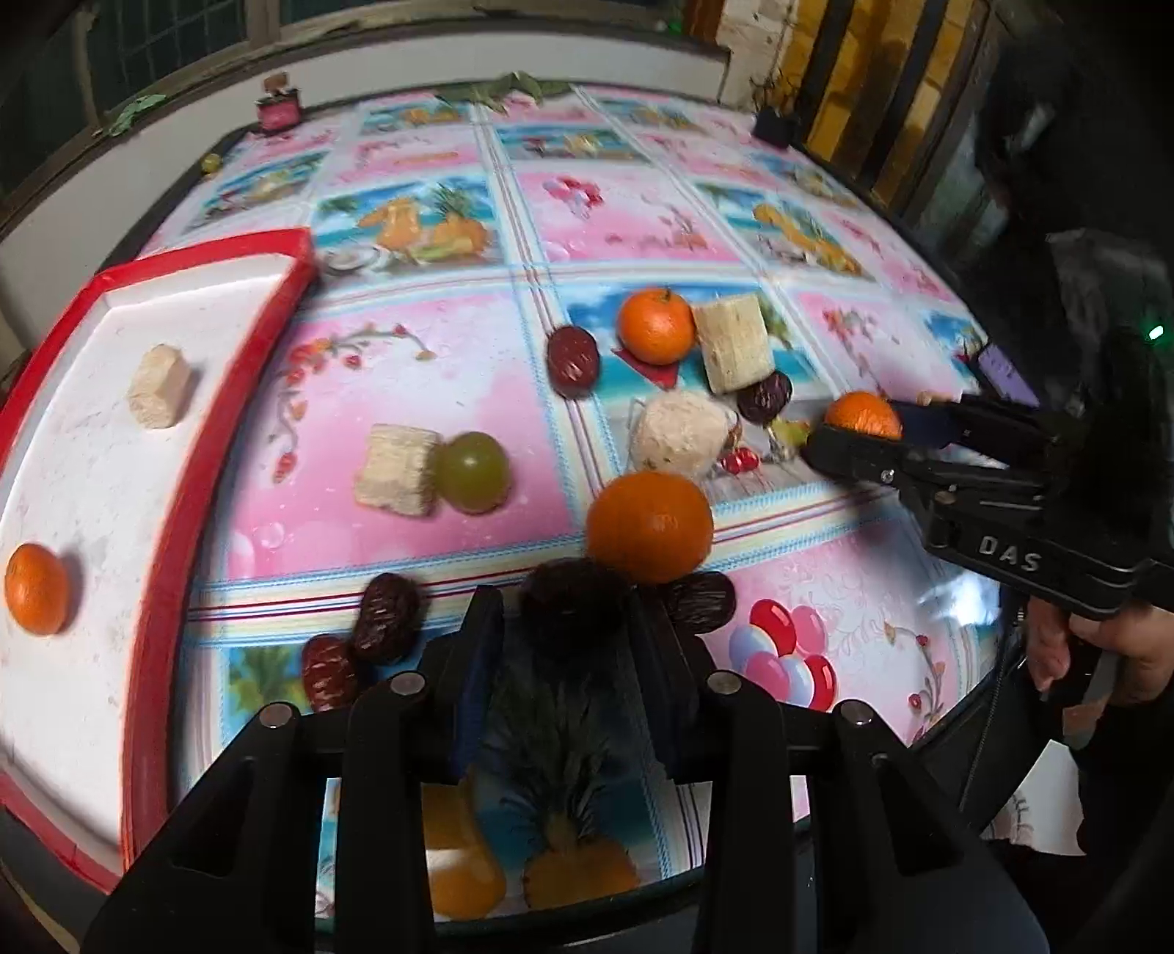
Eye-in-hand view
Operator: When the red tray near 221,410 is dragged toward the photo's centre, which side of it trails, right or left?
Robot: Left.
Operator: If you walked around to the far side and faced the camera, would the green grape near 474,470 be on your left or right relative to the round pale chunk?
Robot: Right.
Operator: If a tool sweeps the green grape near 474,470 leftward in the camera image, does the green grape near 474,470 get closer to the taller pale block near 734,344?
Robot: No.
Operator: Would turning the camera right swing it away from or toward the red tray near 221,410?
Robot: Away from.
